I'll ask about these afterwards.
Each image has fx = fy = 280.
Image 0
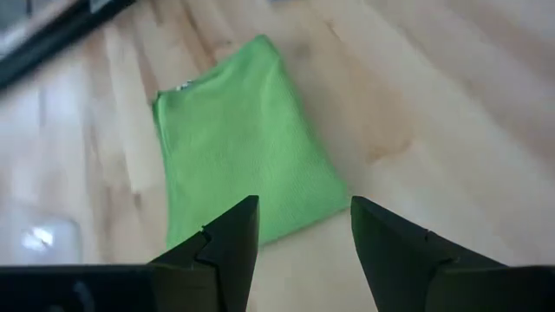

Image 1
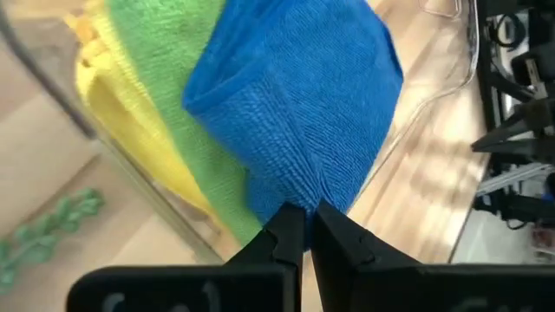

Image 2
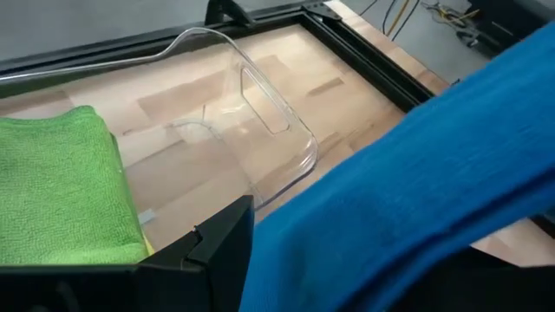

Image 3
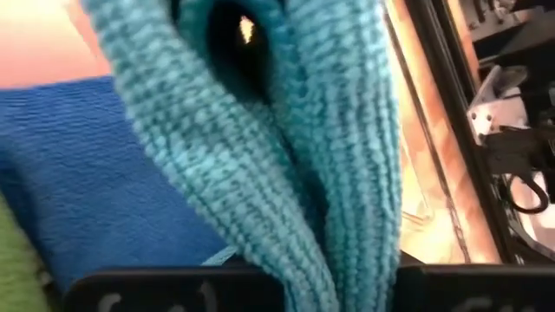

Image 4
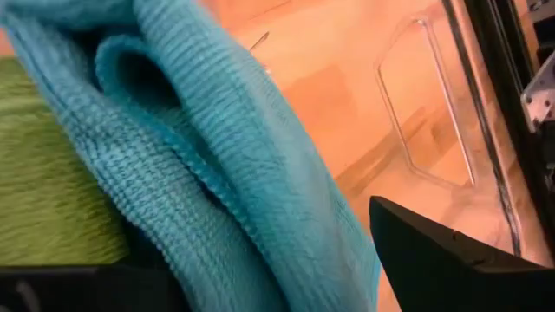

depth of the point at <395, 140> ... 9.5 inches.
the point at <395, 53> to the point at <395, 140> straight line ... 3.1 inches.
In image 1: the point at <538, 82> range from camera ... 12.7 inches.
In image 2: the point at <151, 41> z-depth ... 14.0 inches.
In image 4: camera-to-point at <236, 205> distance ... 3.6 inches.
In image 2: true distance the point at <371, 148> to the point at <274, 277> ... 2.4 inches.
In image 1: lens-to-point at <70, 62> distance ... 5.7 inches.
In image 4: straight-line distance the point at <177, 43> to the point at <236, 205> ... 2.2 inches.
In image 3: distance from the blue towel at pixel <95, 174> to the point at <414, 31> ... 14.1 inches.
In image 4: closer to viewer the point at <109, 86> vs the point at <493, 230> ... The point at <109, 86>.
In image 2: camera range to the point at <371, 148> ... 4.0 inches.
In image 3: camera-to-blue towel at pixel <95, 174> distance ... 5.0 inches.
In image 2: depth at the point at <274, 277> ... 4.3 inches.
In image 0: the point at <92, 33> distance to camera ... 17.3 inches.
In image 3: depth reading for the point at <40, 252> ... 4.4 inches.
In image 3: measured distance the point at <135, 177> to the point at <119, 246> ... 1.3 inches.
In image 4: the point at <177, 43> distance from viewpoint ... 3.6 inches.
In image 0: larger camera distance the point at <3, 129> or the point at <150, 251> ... The point at <3, 129>.
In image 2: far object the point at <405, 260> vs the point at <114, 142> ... The point at <114, 142>.
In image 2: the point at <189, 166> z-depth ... 11.3 inches.
